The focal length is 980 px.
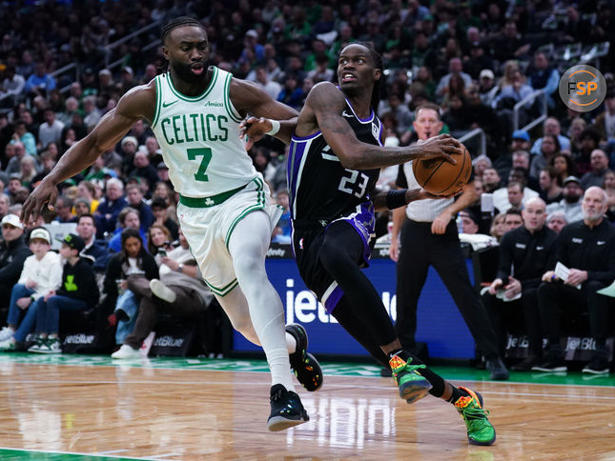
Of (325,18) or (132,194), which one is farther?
(325,18)

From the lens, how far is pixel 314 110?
4946 mm

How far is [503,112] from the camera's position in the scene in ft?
46.9

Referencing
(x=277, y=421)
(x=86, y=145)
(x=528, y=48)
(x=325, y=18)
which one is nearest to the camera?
(x=277, y=421)

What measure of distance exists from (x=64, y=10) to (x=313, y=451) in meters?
22.8

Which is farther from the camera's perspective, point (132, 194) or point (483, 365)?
point (132, 194)

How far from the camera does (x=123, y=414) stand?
226 inches

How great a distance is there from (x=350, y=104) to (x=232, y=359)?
5.77 metres

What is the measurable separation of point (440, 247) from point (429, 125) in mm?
1024

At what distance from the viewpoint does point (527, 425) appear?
17.1ft

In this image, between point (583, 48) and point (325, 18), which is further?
point (325, 18)

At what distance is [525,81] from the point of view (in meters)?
14.9

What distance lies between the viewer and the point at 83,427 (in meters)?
5.24

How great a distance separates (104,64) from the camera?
22.4 meters

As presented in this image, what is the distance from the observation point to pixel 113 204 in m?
13.8

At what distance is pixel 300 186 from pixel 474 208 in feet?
19.0

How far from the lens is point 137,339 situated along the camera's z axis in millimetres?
10555

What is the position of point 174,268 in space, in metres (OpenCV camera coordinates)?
(-1.45, 0.41, 10.62)

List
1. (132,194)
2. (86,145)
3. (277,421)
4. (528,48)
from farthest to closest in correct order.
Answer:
1. (528,48)
2. (132,194)
3. (86,145)
4. (277,421)

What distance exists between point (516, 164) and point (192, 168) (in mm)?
7649

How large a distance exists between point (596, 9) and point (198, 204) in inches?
486

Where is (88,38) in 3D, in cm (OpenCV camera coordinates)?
(-513, -449, 2279)

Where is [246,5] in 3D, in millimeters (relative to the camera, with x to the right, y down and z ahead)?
(-1323, -4887, 21135)
